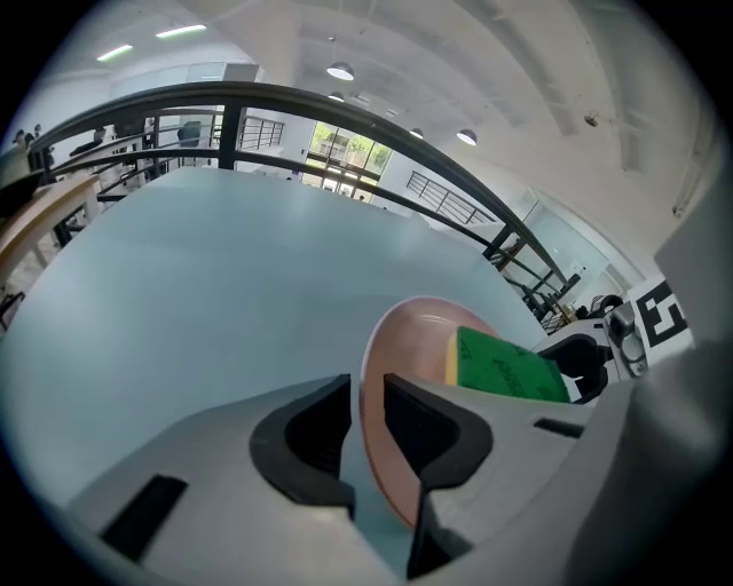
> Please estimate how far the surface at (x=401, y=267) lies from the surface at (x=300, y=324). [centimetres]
approx. 22.5 cm
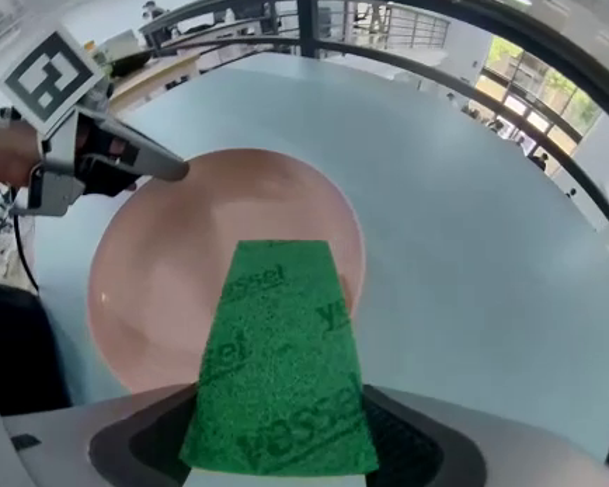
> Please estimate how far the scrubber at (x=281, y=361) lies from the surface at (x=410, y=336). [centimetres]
approx. 15.3 cm
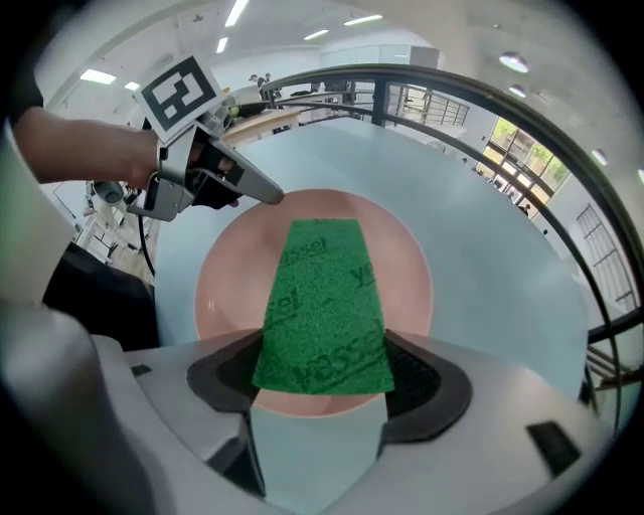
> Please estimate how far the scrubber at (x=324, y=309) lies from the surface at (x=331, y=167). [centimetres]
approx. 32.8 cm
